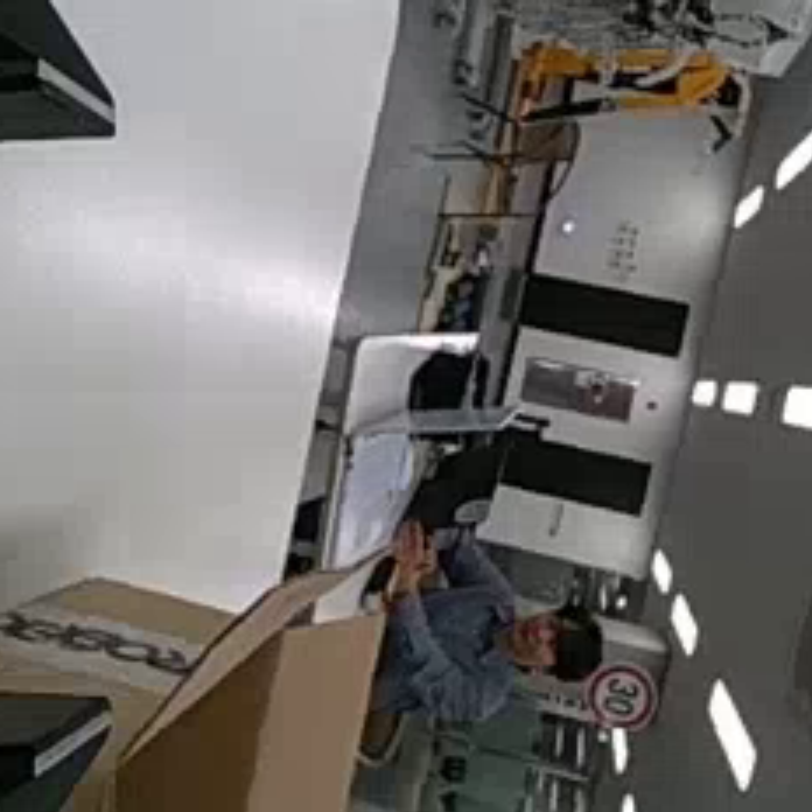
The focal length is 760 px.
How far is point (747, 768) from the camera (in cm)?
495.2
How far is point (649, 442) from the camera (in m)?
10.56
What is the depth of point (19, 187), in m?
0.28
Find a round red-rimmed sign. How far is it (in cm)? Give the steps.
Location: (621, 687)
Opposite edges: (589, 698), (656, 698)
Apparent size = 656 - 589 = 67 px
Real size: about 42.9 cm
Distance = focal length * real size / apparent size = 760 * 42.9 / 67 = 486.6 cm
